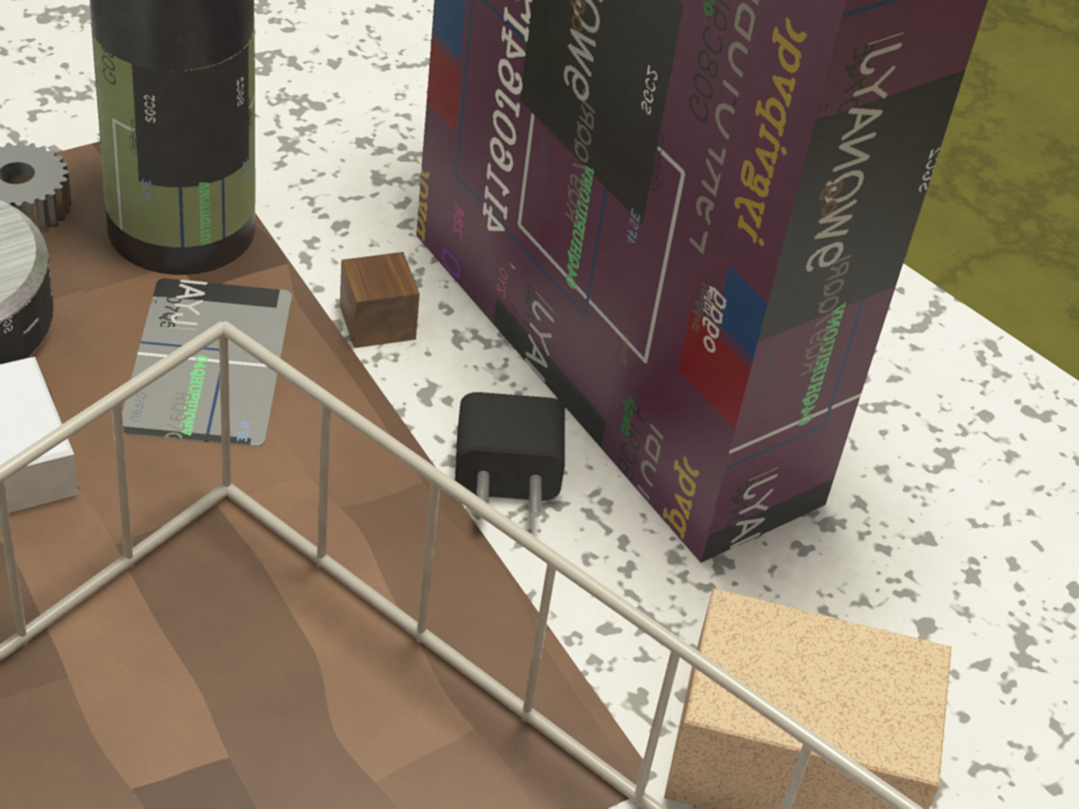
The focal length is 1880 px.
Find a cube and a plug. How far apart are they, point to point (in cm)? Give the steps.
Cube: pixel (378, 299), depth ≈ 72.4 cm
Plug: pixel (511, 447), depth ≈ 67.4 cm
Gap across the image ≈ 7.6 cm
Depth gap = 72.4 - 67.4 = 5.0 cm
Distance = √(gap across the image² + depth gap²) = √(7.6² + 5.0²) = 9.1 cm
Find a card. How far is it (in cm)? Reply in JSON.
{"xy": [197, 379], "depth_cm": 71.7}
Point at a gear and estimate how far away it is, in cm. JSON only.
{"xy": [35, 183], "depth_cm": 76.1}
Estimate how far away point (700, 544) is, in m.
0.675
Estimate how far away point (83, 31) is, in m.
0.865
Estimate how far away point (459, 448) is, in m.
0.677
